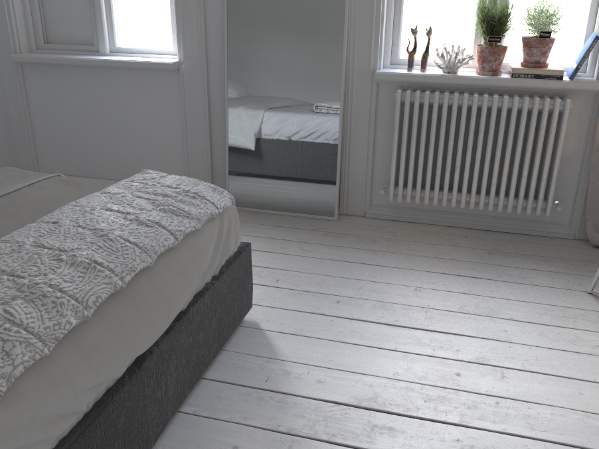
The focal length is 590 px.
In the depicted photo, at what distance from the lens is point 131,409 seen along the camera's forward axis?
4.79 ft

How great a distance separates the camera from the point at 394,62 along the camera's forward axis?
10.4 feet

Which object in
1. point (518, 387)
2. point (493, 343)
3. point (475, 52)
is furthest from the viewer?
point (475, 52)

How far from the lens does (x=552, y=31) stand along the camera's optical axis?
279 cm

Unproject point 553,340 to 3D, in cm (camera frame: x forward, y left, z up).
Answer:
(219, -95, -43)

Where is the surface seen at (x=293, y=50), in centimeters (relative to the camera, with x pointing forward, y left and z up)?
(313, 3, 92)

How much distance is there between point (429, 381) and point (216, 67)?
2.19 m

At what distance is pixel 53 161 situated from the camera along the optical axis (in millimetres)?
3878

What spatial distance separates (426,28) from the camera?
2.97 metres

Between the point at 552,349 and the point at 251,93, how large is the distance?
2020 mm

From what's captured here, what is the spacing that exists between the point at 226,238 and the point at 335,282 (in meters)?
0.76

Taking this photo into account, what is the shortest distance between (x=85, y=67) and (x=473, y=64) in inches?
88.8

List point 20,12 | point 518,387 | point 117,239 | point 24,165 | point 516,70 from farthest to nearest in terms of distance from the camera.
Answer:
1. point 24,165
2. point 20,12
3. point 516,70
4. point 518,387
5. point 117,239

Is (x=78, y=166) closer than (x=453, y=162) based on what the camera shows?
No

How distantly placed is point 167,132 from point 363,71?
1254 mm

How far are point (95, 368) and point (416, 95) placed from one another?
2.22 metres

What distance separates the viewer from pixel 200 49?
332cm

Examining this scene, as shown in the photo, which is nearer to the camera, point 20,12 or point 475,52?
point 475,52

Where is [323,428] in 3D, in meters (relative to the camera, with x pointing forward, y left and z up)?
(1.73, -0.07, -0.60)

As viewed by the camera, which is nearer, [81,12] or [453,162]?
[453,162]

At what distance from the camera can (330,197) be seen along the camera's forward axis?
130 inches

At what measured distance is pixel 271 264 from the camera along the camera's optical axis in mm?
2773

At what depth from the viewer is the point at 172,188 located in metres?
1.94
